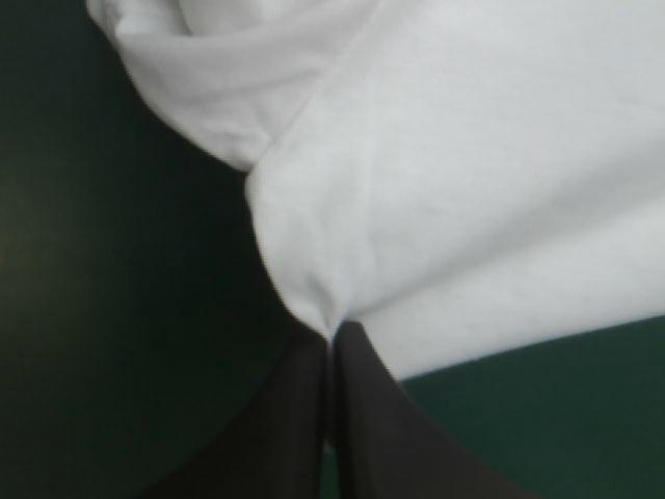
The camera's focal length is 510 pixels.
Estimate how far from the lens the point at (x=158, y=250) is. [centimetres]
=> Approximately 15.2cm.
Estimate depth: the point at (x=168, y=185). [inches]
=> The depth is 5.8in.
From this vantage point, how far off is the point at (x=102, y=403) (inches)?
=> About 6.1in from the camera.
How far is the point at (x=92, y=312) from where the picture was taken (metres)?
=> 0.151m or so.
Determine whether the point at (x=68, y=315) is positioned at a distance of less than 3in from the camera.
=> no
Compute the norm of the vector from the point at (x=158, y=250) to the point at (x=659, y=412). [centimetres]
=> Estimated: 18.4cm.
